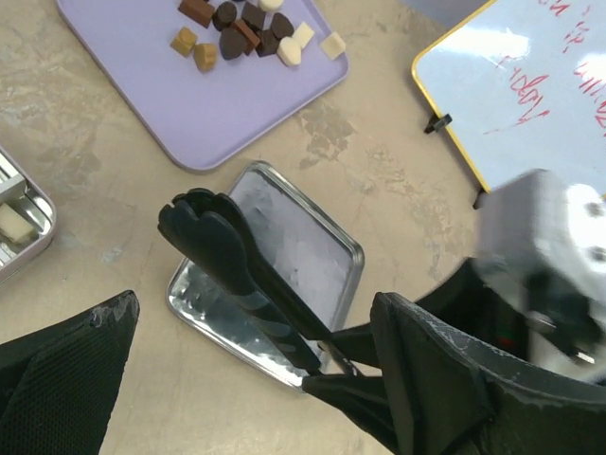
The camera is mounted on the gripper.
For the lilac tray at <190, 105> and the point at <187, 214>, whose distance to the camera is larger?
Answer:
the lilac tray at <190, 105>
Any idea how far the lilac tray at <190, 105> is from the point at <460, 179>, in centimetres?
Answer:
45.3 centimetres
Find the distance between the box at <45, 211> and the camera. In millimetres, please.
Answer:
287 millimetres
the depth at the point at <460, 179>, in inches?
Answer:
26.4 inches
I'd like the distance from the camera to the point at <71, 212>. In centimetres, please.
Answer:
33.0 centimetres
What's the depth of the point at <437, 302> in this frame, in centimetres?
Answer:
20.2 centimetres
